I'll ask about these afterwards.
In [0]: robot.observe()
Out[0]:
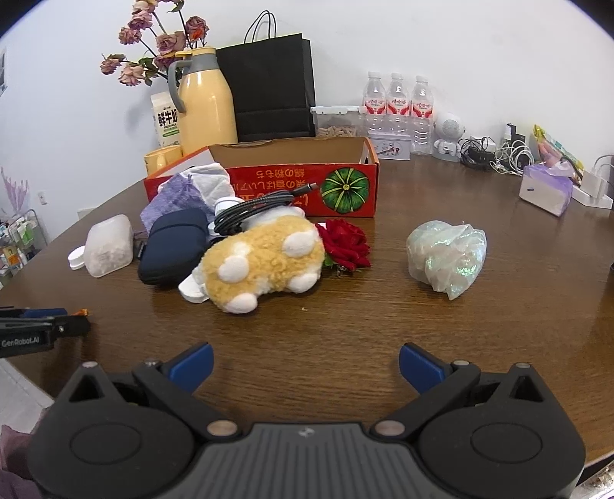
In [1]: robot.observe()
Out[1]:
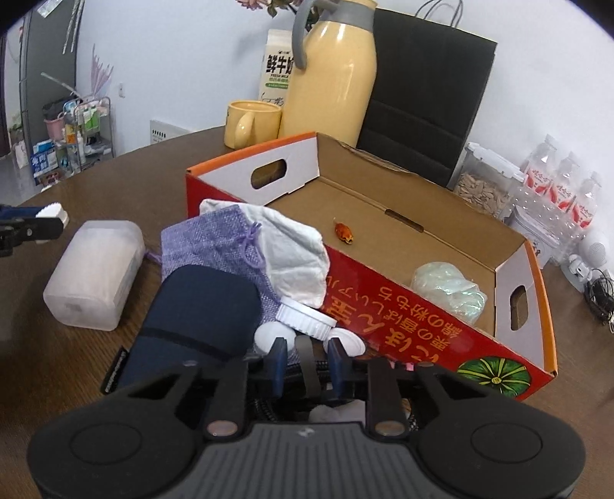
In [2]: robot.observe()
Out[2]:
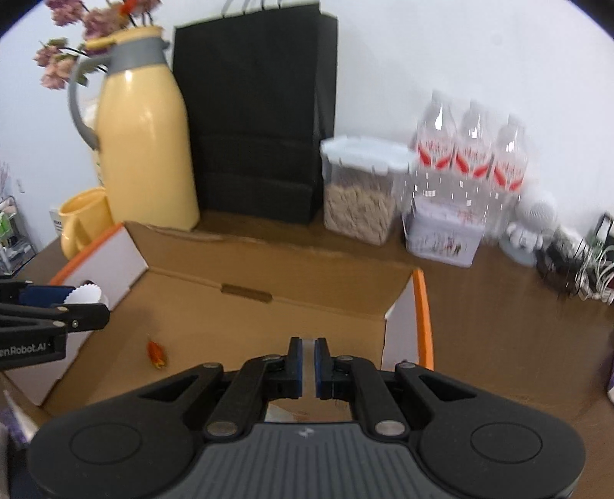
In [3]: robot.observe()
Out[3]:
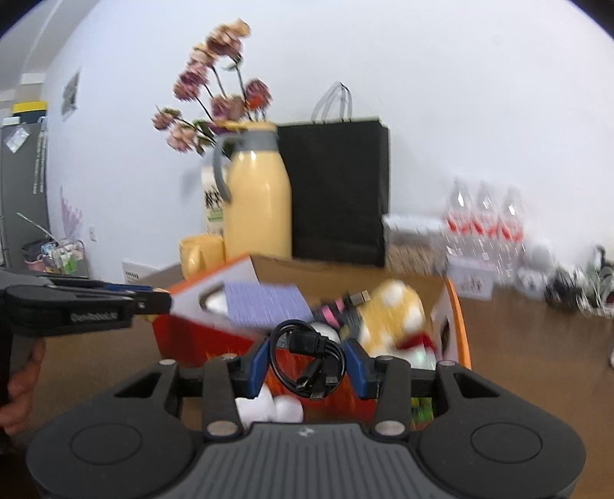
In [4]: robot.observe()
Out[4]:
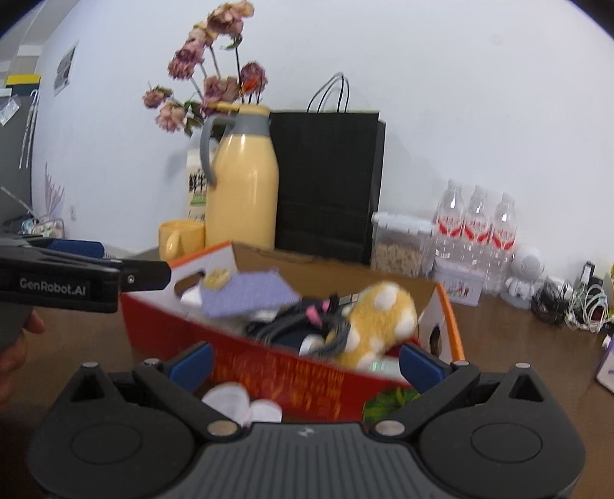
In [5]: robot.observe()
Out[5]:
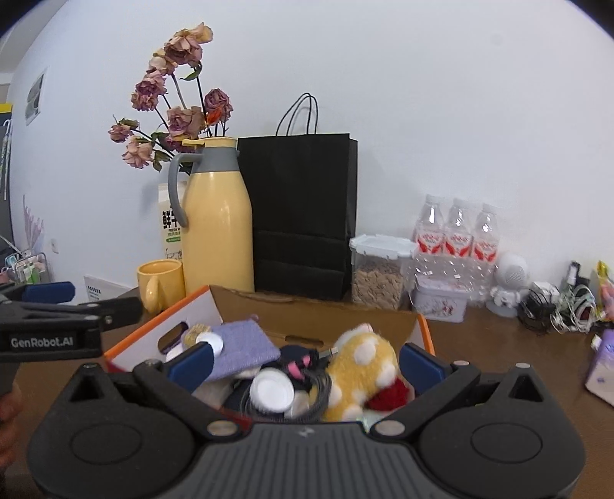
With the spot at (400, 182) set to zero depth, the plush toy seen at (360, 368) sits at -321 mm.
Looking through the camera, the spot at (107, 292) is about 1019 mm away.
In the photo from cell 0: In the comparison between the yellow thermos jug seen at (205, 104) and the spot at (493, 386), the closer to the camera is the spot at (493, 386).
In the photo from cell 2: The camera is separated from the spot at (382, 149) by 353 mm.
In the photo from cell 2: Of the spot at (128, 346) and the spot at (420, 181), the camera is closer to the spot at (128, 346).
